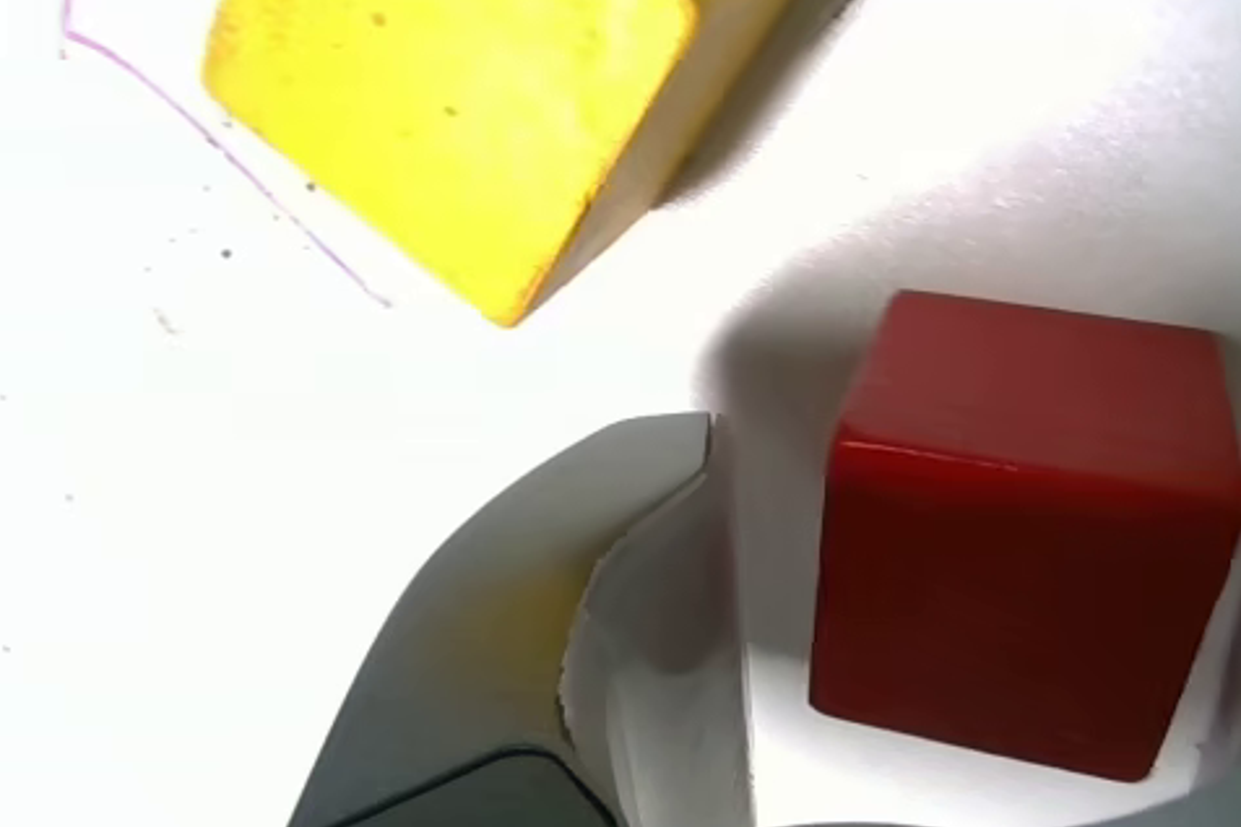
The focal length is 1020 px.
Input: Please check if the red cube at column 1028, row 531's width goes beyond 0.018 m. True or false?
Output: True
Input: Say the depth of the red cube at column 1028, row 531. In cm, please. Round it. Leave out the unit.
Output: 10
